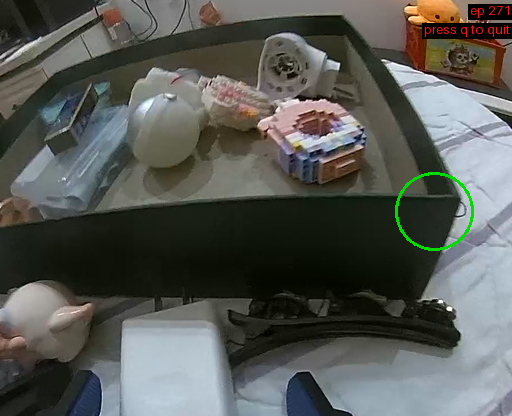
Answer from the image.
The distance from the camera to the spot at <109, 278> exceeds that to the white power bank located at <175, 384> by 4.0 cm.
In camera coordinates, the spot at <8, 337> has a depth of 10.5 cm.
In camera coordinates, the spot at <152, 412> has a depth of 9.6 cm.
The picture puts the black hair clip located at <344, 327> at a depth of 12.4 cm.
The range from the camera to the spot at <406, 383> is 10.9 cm.
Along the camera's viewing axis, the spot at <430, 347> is 11.8 cm out.
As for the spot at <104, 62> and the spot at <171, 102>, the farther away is the spot at <104, 62>.
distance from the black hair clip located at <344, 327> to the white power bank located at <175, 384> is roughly 6.6 cm
